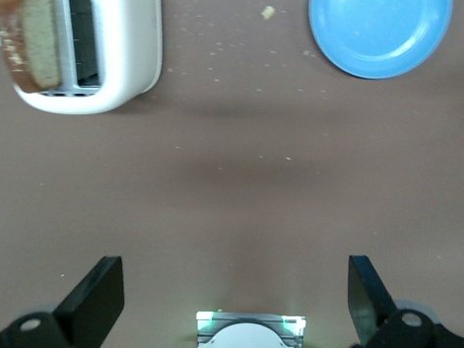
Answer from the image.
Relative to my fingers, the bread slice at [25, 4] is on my left.
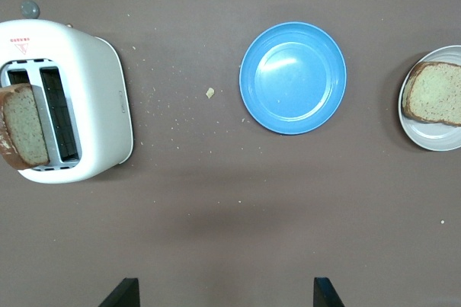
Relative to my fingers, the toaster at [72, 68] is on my left.
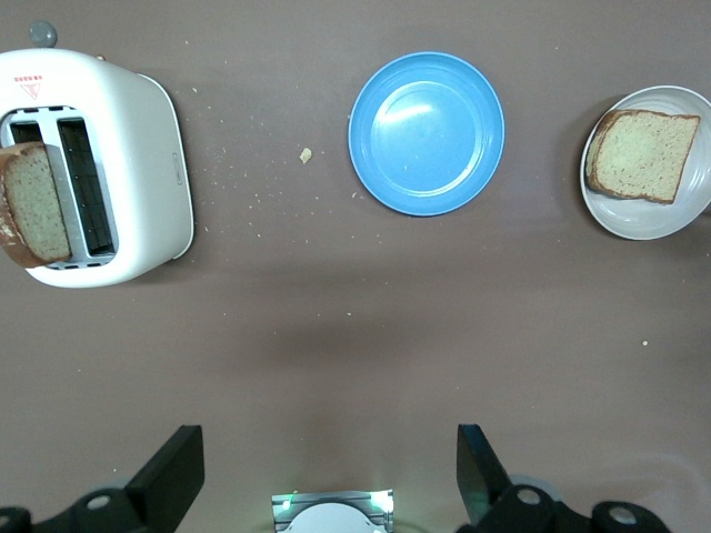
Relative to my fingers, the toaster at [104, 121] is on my left.
